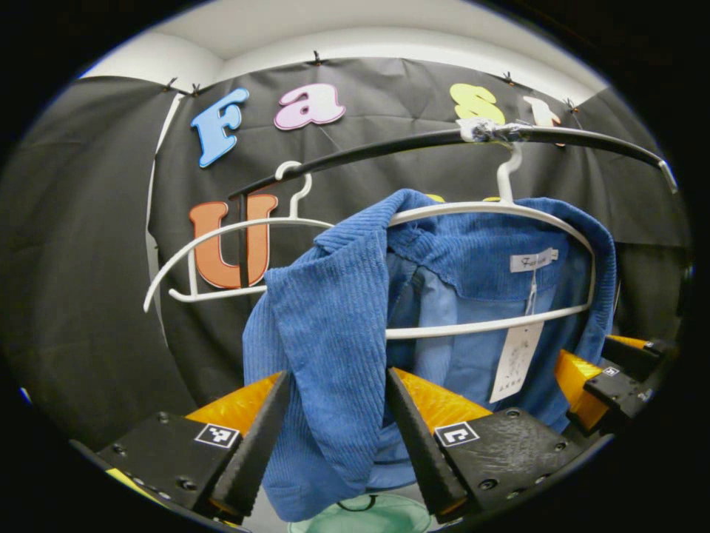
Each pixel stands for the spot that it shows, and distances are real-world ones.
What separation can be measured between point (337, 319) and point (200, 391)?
94.5 cm

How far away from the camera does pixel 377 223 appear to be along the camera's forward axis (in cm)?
12.8

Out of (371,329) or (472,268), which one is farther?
(472,268)

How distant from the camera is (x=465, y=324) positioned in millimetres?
141

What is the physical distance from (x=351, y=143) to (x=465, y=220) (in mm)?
496

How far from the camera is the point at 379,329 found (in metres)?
0.116

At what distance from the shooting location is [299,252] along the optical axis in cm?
57.0

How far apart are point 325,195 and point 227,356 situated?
0.628 meters

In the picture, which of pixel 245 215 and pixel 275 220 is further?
pixel 245 215

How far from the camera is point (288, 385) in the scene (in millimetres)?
120

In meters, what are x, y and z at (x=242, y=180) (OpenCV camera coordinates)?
(-0.300, -0.269, 0.553)

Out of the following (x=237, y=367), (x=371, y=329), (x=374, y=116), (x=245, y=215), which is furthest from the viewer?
(x=237, y=367)

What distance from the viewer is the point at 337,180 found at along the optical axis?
54.1cm

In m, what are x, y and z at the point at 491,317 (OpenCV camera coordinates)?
(0.105, 0.043, 0.157)

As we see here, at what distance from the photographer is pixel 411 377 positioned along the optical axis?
12.0 cm

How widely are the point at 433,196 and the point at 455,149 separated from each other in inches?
6.96

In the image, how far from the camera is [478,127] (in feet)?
0.429

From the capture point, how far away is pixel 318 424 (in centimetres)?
10.7

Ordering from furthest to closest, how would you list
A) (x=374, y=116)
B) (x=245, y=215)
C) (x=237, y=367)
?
1. (x=237, y=367)
2. (x=374, y=116)
3. (x=245, y=215)

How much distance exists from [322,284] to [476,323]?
10.7 centimetres

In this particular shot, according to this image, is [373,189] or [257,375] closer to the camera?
[257,375]

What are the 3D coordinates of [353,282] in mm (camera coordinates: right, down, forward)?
(-1, 9, 122)

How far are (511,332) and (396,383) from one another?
0.372 ft
